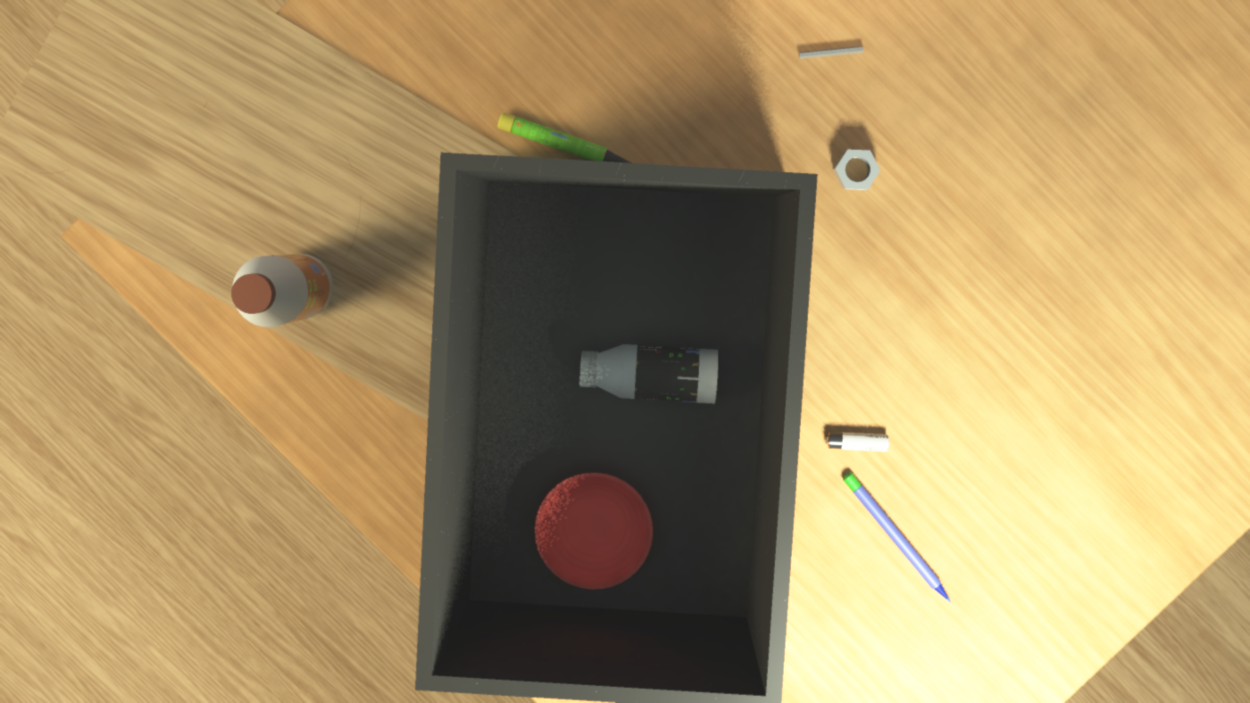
the bottle at [281, 289] distance to camera:
3.7 ft
lens-to-nut at [869, 162] distance:
4.0 ft
lens-to-point at [665, 346] distance:
4.0 ft
depth to the battery at [858, 441]:
4.1 ft
the bowl at [594, 531] ↔ the bottle at [281, 289] distance:
1.1 ft
the point at [840, 288] distance to camera:
4.1 ft
